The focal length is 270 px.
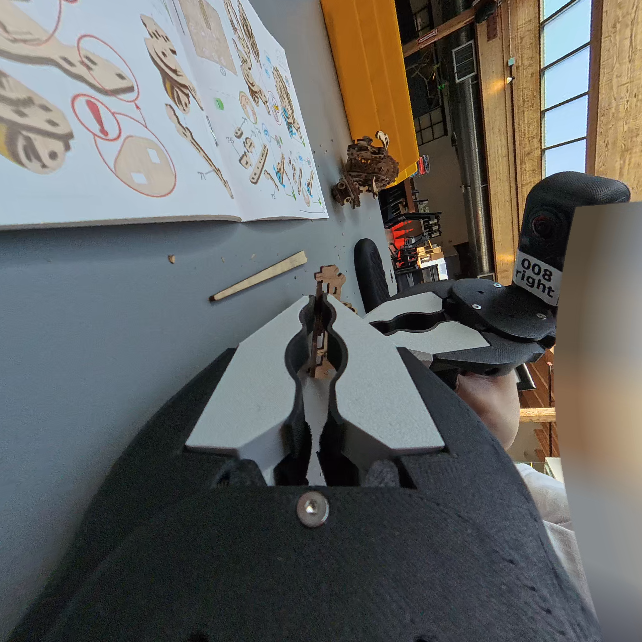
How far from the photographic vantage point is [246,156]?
0.468 feet

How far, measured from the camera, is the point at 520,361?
0.166 meters

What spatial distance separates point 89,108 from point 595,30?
16.491 ft

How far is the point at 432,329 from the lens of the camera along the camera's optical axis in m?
0.178

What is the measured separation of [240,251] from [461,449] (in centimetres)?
12.1

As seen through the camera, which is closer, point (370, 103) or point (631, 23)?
point (370, 103)

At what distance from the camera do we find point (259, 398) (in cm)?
7.7

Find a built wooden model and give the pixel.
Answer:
(365, 170)

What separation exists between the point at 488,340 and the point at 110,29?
216 millimetres

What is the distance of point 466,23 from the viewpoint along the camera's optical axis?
476.0 cm

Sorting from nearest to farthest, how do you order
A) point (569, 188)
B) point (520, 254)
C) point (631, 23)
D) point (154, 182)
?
1. point (154, 182)
2. point (569, 188)
3. point (520, 254)
4. point (631, 23)

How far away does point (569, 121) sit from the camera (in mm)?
4726

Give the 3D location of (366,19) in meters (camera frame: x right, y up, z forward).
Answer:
(0.069, 0.456, 0.407)

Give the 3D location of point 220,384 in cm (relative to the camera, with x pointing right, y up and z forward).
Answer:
(-3.0, -1.9, 8.2)

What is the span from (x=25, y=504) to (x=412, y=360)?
0.100 m

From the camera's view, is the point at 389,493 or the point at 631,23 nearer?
the point at 389,493

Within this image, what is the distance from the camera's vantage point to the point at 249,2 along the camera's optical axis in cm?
18.8

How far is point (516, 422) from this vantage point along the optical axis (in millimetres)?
223

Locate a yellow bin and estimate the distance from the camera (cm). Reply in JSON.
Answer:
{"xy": [368, 69], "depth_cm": 43.0}
